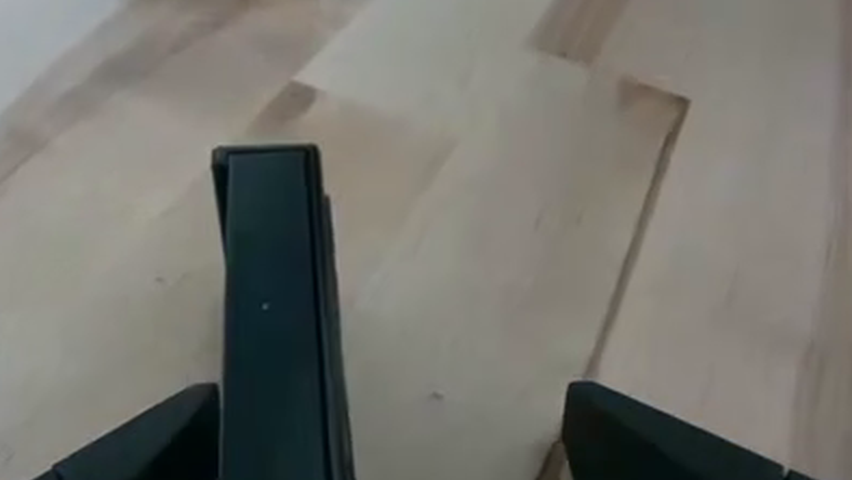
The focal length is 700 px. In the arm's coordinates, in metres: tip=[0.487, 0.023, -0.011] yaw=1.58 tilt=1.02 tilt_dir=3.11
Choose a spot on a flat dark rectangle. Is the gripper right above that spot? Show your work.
Flat dark rectangle: pixel (280, 357)
Spot straight below the gripper: (393, 423)
Error right in the image ≈ -0.018 m
Error up in the image ≈ -0.006 m (measured parallel to the ground, though from here the point appears above the landing spot)
Image right, in the arm's axes = (cos(yaw), sin(yaw)) = (cos(1.58), sin(1.58)) = (-0.009, 1.000)
Image up, in the arm's axes = (-sin(yaw), cos(yaw)) = (-1.000, -0.009)
Move = error right * image right + error up * image up = -0.018 * (-0.009, 1.000) + (-0.006) * (-1.000, -0.009) = (0.006, -0.018) m
Target = tip + move = (0.487, 0.023) + (0.006, -0.018) = (0.493, 0.005) m
Length of the move = sqrt(0.006^2 + (-0.018)^2) = 0.019 m
Lined up (within 0.02 m)? 0.019 < 0.02, so yes
